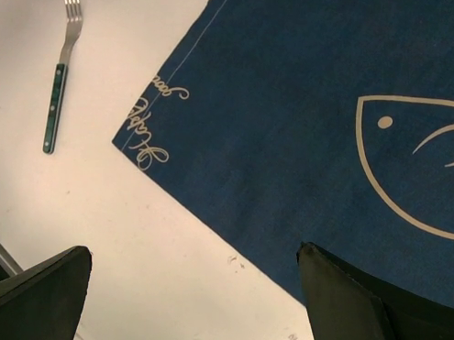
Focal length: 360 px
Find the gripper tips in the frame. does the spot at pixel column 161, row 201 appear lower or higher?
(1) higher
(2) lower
(1) higher
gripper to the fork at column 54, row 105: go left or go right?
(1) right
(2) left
(2) left
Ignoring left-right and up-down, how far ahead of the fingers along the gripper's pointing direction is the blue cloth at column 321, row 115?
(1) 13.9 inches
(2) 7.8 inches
(2) 7.8 inches
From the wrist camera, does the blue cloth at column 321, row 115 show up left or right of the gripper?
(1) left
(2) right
(2) right
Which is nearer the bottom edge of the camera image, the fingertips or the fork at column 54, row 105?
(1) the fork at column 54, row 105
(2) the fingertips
(2) the fingertips
